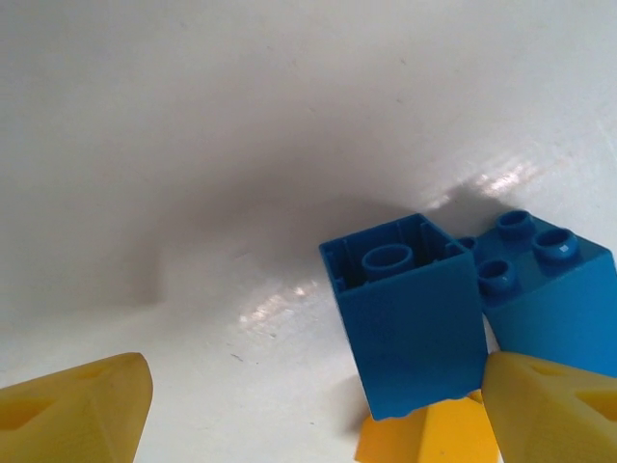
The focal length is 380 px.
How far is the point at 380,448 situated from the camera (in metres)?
0.120

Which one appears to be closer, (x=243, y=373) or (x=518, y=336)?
(x=518, y=336)

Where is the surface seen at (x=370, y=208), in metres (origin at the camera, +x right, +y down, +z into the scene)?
(0.018, -0.006, 0.108)

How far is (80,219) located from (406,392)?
9.6 centimetres

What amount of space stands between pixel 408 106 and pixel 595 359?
79 millimetres

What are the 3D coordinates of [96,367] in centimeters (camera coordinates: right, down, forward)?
(-4.7, 3.0, 8.3)

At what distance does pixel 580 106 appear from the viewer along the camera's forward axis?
10.4 centimetres

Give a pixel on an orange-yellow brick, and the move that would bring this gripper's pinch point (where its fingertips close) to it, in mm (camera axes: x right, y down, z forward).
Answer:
(424, 441), offset (32, 26, 15)

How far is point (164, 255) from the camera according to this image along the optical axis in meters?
0.107

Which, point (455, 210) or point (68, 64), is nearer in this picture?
point (68, 64)

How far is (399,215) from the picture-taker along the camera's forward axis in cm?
11.0

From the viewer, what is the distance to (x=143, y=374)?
0.091 metres

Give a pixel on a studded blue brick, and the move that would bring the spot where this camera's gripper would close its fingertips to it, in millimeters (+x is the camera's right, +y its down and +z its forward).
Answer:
(551, 290), offset (54, -21, -8)

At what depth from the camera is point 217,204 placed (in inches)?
4.08

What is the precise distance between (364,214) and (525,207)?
0.049m

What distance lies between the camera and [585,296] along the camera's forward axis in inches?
3.43

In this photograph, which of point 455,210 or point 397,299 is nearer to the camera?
point 397,299

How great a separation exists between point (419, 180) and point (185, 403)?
10.3 centimetres

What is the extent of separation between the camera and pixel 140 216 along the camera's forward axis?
103 mm
